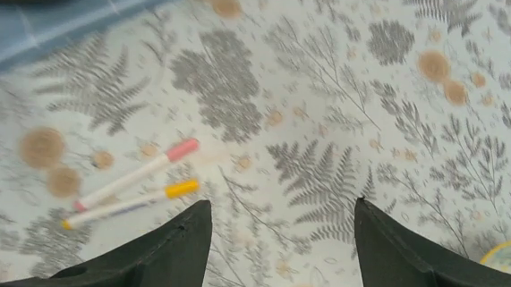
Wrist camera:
Question: which direction should the gripper slide sideways so it gets closer to the pale white plastic marker pen seen at column 177, row 189?
Answer: left

Question: Judging by the image, which way, down or up, should the pale white plastic marker pen seen at column 177, row 189 go to reach the white-pink pen seen at column 190, row 145?
Answer: up

Question: State whether the white-pink pen seen at column 190, row 145 appears to the right or left of the fingertips in the image.
Answer: left

Question: Does a 8 cm forward stroke of the gripper carry the fingertips past the white-pink pen seen at column 190, row 145? Answer yes or no.
Answer: No

